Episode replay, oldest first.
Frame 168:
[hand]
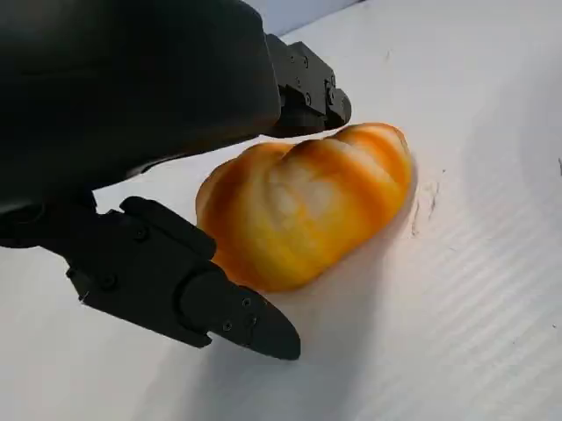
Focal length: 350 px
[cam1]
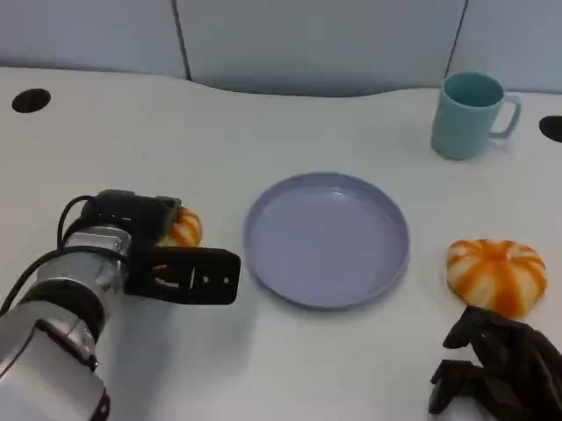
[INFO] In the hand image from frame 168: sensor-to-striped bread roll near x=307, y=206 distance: 13.7 cm.
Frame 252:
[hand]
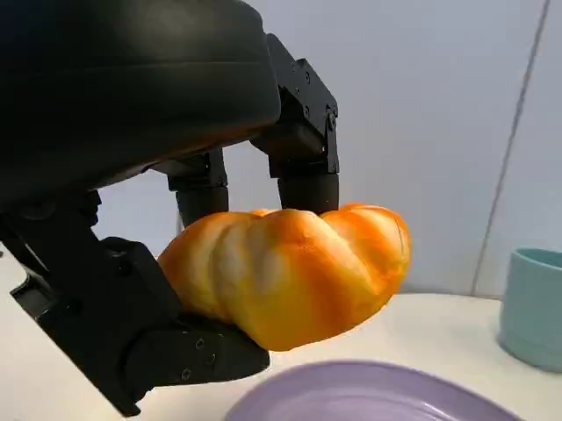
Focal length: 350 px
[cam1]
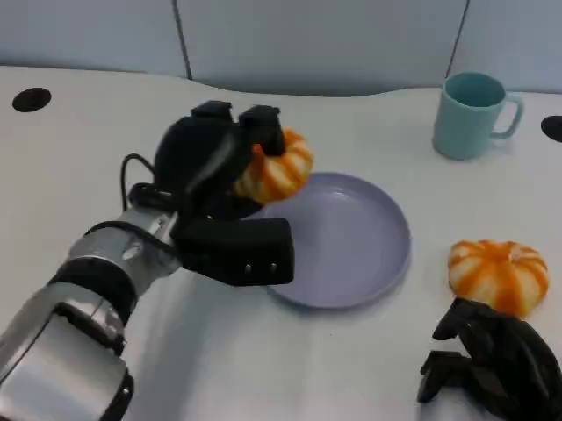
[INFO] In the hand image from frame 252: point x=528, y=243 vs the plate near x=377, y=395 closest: The plate near x=377, y=395.
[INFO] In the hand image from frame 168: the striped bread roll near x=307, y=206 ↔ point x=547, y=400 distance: 9.1 cm.
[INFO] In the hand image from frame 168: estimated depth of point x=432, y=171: 16.0 cm.
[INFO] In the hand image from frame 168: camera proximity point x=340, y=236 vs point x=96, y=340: Point x=340, y=236.
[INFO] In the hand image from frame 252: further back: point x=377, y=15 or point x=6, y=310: Point x=377, y=15.
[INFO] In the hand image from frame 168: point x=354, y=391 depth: 11.1 cm.
